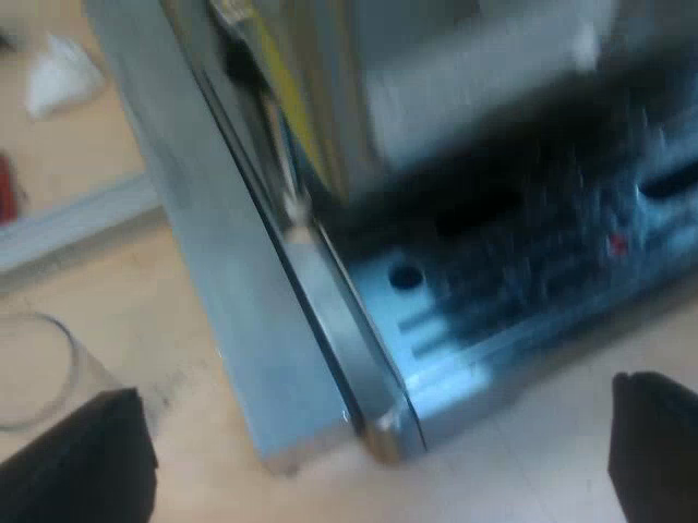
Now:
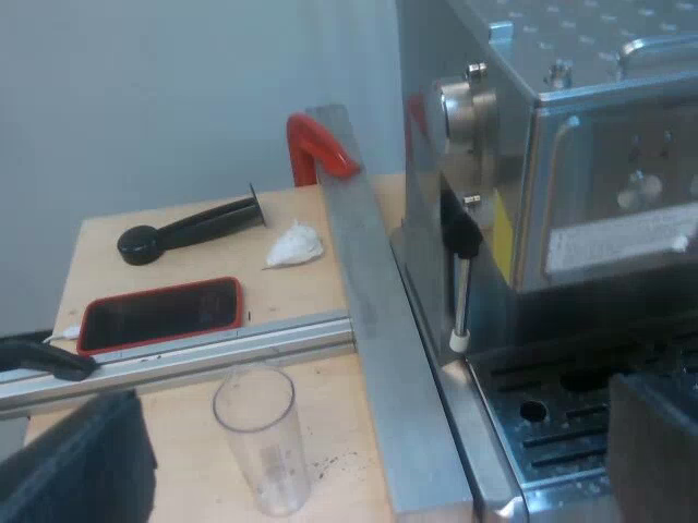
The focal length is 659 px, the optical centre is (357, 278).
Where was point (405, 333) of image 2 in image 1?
[229, 197]
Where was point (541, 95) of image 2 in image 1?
out of view
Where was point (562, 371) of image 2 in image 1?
[435, 211]
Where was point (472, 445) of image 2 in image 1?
[337, 339]
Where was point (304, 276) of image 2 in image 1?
[89, 122]
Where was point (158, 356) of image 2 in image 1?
out of view
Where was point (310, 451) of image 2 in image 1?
[143, 371]
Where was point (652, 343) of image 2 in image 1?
[541, 148]
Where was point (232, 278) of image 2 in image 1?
out of view
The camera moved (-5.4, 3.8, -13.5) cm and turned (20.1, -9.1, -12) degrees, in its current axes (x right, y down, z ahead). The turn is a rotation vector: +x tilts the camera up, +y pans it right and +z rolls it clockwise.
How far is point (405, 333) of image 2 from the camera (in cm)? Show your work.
Same point in image 1: (229, 197)
Lens distortion: small
Corrected for the turn = (229, 197) rotated by (-20.1, 9.1, 12) degrees = (330, 415)
Disparity in y = 415 - 333 = 82 px
Pixels from centre = 415 - 278 = 137 px
Depth = (focal length * move down - pixels from centre * move ahead) / disparity = (659 * 3.8 - 137 * (-13.5)) / 82 = (2504.2 - (-1849.5)) / 82 = 4353.7 / 82 = 53.1 cm
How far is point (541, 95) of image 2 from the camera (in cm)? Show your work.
Same point in image 1: out of view, so can't triangulate
Depth ≈ 25.9 cm
